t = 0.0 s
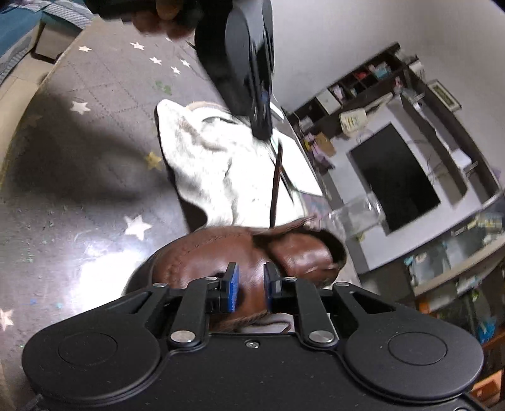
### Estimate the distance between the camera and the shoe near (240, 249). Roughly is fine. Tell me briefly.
That's 18 cm.

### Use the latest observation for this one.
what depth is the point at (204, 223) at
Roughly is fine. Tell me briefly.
24 cm from the camera.

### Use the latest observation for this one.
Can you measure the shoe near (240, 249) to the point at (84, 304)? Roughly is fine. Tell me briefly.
Around 12 cm.

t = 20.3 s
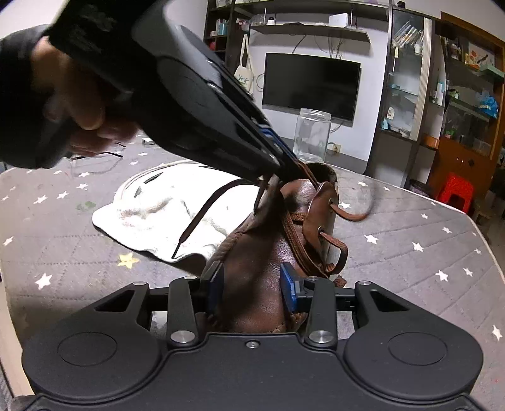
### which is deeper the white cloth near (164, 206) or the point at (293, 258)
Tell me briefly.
The white cloth near (164, 206) lies farther out.

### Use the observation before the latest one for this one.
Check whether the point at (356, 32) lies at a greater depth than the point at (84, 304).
yes

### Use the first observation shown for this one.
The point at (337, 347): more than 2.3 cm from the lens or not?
yes

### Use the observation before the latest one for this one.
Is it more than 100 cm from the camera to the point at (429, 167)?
yes

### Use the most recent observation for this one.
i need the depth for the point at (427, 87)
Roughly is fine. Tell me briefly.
Depth: 125 cm.

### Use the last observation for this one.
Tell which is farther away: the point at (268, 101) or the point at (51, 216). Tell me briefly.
I think the point at (268, 101).

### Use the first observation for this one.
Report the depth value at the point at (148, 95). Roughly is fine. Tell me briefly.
That's 26 cm.

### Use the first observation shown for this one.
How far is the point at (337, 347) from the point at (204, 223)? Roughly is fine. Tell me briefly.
About 20 cm apart.

